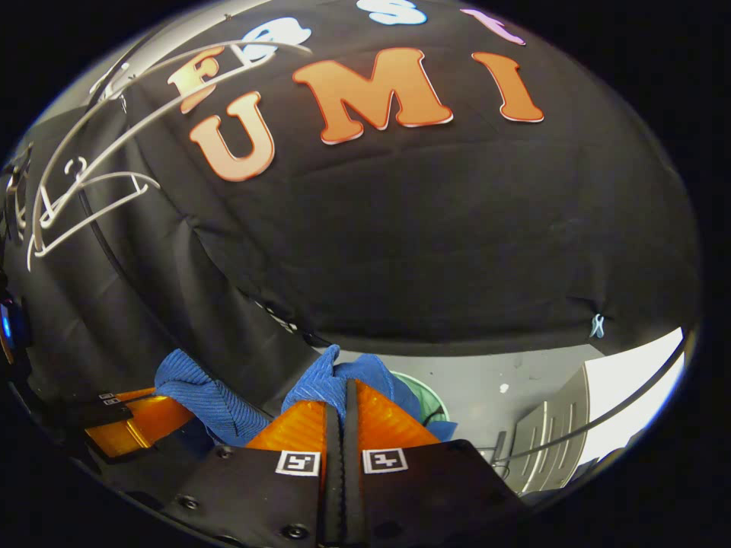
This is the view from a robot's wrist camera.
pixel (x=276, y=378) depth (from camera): 112.6 centimetres.
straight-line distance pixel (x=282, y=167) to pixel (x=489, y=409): 134.4 centimetres.
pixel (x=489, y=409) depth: 84.1 centimetres.
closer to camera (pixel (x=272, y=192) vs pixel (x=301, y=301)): Pixel (x=272, y=192).
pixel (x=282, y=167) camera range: 62.8 centimetres.
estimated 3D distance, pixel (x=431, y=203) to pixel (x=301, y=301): 70.2 centimetres.
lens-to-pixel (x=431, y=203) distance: 66.9 centimetres.
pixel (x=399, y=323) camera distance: 103.4 centimetres.
